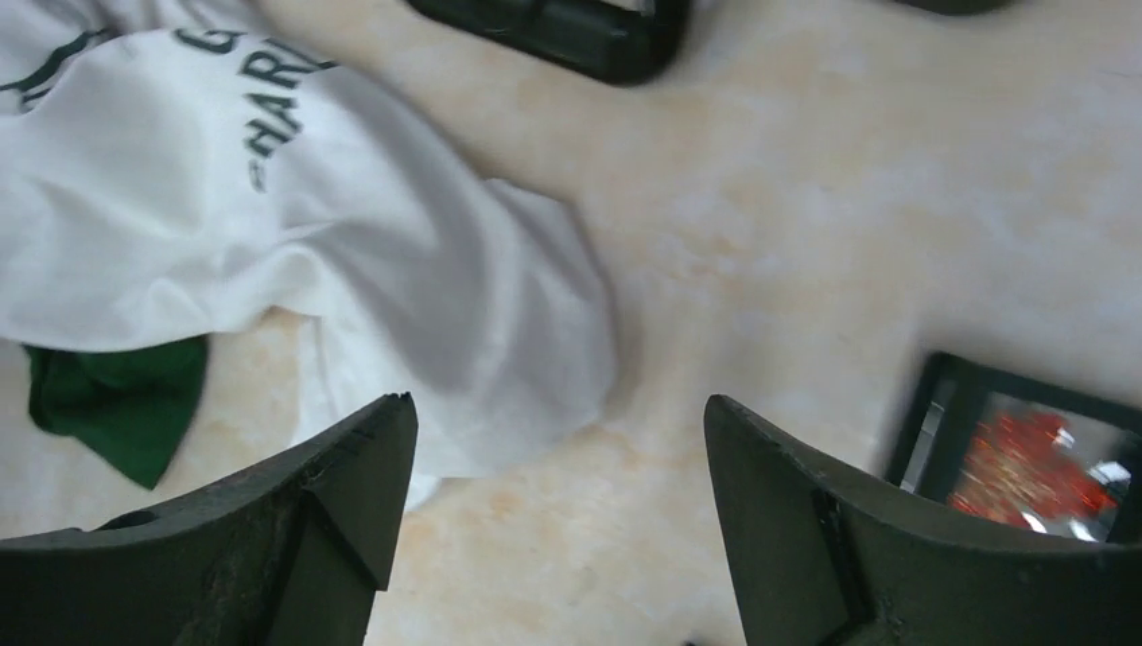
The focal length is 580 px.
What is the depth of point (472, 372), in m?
0.20
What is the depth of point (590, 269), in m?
0.23
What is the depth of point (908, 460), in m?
0.20
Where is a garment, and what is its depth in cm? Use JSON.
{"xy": [108, 397], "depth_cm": 29.1}
